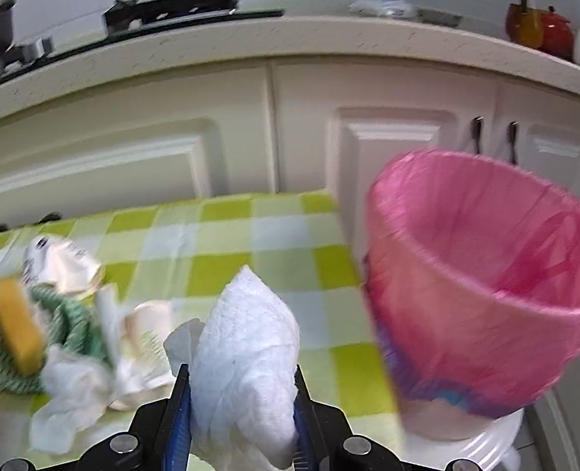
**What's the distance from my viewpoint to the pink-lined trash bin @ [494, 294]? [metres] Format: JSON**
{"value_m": 0.189}

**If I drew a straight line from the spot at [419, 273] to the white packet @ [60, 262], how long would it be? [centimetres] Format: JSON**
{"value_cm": 29.3}

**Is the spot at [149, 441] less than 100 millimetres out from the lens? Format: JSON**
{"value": true}

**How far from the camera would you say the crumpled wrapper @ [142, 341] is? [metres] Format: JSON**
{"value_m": 0.218}

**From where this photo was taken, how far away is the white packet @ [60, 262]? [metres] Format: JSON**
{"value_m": 0.276}

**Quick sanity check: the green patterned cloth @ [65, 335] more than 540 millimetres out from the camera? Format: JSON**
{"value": false}

